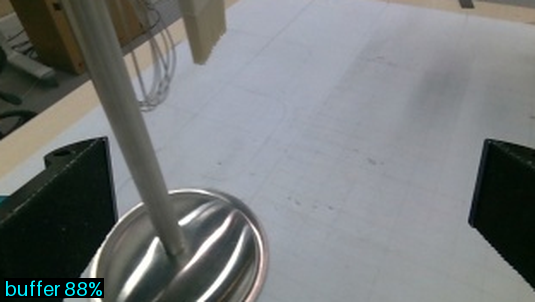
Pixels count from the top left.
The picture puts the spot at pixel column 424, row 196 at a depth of 35.0 centimetres.
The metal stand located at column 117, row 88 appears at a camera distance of 19.0 centimetres.
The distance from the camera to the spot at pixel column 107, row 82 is 18.5 centimetres.
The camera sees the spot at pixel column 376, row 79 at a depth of 48.1 centimetres.
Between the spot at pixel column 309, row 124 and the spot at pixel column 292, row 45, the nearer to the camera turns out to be the spot at pixel column 309, row 124.
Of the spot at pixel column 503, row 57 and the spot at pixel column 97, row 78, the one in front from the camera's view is the spot at pixel column 97, row 78.
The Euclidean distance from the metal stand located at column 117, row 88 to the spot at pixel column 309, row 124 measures 26.9 centimetres.
